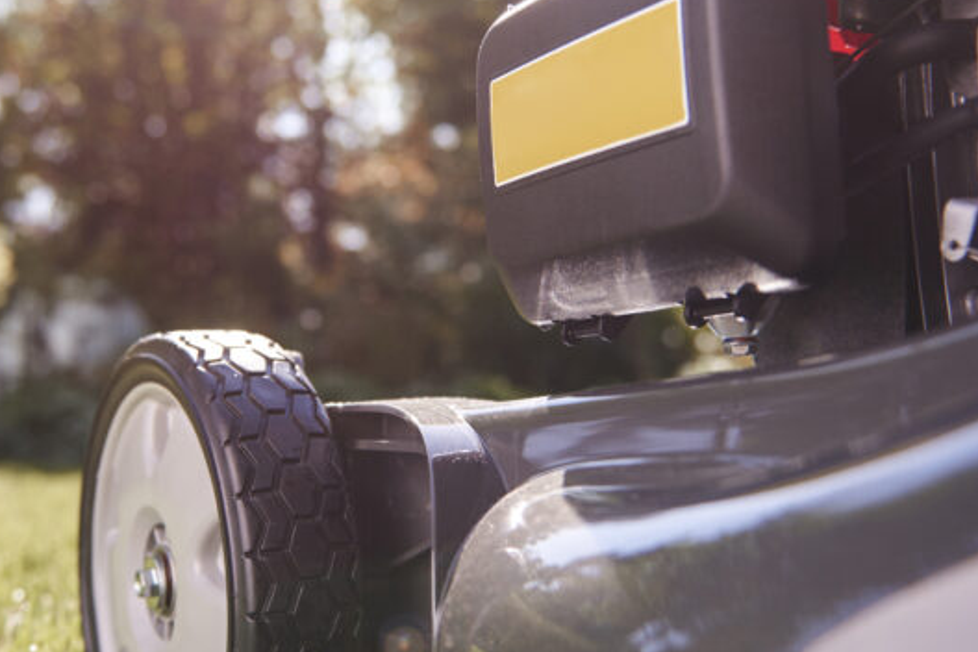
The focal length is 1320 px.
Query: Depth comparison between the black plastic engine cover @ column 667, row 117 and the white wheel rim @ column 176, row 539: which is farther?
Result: The white wheel rim.
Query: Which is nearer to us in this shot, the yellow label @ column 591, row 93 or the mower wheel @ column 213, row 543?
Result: The yellow label.
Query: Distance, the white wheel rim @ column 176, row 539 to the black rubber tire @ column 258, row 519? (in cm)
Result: 10.0 centimetres.
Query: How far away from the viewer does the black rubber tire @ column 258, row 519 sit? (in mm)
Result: 572 millimetres.
